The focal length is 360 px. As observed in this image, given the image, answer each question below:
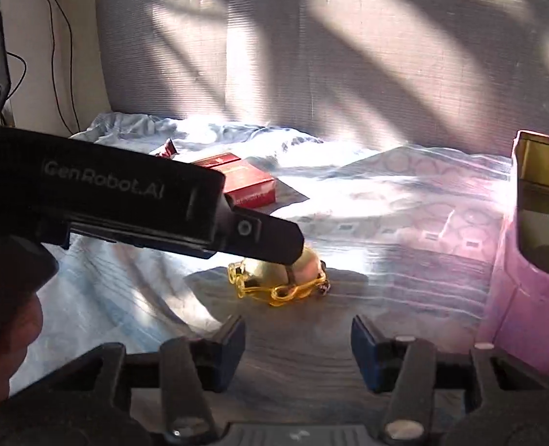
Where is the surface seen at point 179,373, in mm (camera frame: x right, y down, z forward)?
(-22, 34, 75)

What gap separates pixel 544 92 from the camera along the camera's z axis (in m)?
0.309

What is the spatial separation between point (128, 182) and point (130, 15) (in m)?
0.590

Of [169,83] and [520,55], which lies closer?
[520,55]

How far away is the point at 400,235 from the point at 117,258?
214 mm

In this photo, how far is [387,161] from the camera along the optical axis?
388 mm

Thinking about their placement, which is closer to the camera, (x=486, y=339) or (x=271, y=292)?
(x=486, y=339)

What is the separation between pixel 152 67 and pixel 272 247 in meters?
0.539

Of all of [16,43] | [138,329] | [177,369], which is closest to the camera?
[177,369]

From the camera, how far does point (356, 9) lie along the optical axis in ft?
1.233

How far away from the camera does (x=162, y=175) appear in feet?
0.330

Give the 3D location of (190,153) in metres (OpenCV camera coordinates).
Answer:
(-0.112, -0.093, 0.468)

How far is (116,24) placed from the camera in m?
0.541

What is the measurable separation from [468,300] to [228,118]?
44.9 centimetres

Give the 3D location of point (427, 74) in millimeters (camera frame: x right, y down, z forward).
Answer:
(176, -178, 376)

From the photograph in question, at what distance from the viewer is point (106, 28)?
0.555 meters

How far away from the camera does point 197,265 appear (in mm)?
244

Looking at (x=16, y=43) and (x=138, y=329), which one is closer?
(x=138, y=329)

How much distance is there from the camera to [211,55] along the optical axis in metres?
0.500

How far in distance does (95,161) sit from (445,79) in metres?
0.400

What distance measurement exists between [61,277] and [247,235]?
17.6cm

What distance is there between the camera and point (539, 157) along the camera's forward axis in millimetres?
315

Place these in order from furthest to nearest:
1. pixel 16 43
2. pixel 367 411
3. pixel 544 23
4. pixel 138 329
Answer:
pixel 16 43 → pixel 544 23 → pixel 138 329 → pixel 367 411
